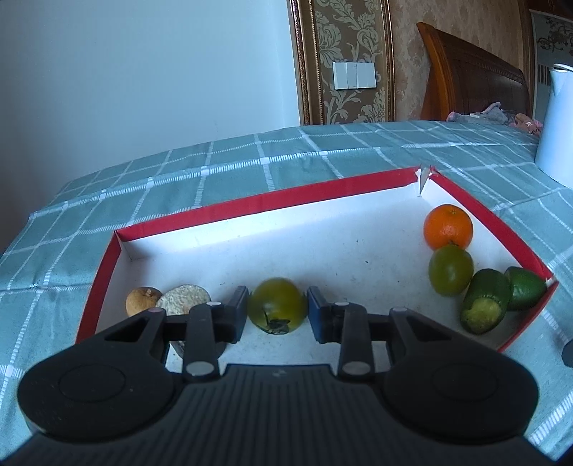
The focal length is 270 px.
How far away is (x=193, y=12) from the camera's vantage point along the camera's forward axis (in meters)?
0.526

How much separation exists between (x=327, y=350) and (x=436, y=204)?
198 mm

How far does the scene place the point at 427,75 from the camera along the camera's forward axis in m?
0.893

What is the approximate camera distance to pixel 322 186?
241 millimetres

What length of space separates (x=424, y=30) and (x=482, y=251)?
1096 millimetres

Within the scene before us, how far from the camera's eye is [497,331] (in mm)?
124

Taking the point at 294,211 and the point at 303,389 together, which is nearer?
the point at 303,389

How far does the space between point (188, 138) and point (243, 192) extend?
19.37 inches

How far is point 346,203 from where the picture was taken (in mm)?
249

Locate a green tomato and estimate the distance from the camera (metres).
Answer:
(278, 304), 0.139 metres

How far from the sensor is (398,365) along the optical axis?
0.190 ft

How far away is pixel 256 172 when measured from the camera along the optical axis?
0.368 metres

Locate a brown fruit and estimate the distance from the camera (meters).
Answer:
[141, 300], 0.152 meters

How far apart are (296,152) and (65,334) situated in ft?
1.292

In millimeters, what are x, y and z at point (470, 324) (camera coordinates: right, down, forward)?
(122, 62, 128)

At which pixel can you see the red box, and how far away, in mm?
(222,209), 229 mm

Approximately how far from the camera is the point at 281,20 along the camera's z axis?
0.600m

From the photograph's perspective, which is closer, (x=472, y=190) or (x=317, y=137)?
(x=472, y=190)

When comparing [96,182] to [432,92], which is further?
[432,92]

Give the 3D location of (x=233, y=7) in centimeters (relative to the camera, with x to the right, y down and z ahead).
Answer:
(-12.6, -62.0, 56.0)
